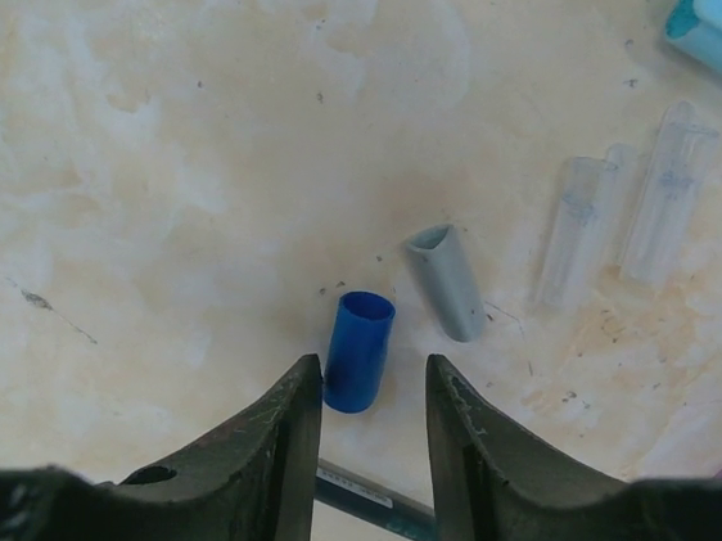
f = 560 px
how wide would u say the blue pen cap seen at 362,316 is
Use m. 0.015m
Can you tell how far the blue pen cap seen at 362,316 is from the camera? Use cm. 14.7cm
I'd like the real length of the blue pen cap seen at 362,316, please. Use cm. 3.5cm
